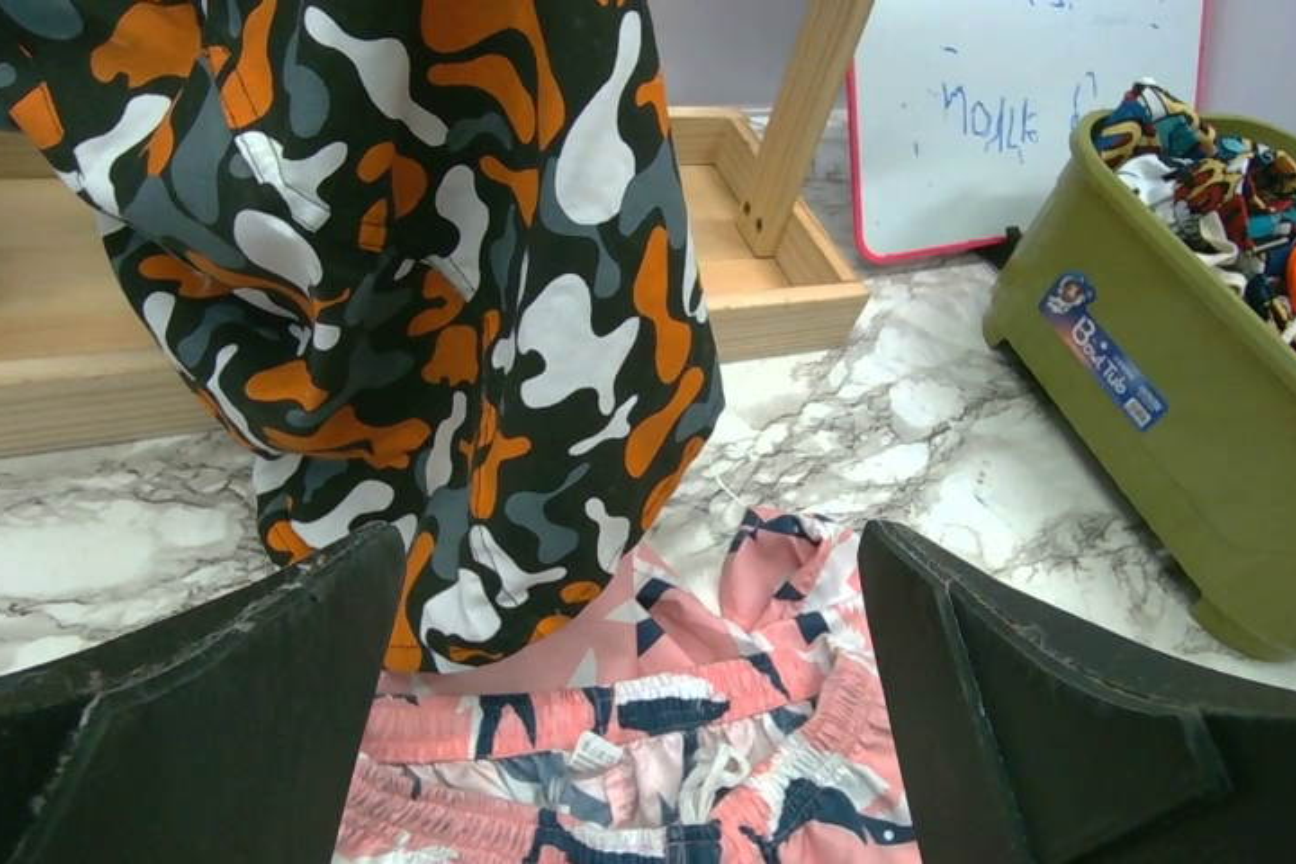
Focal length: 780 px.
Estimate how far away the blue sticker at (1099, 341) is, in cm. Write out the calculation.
True size: about 11.8 cm
Endpoints: (1055, 283), (1159, 418)
Size in the image = sqrt((1159 - 1055)^2 + (418 - 283)^2) = 170 px
Depth = focal length * true size / size in the image = 780 * 11.8 / 170 = 54.1 cm
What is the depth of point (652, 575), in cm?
41.4
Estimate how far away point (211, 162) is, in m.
0.216
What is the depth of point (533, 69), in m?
0.210
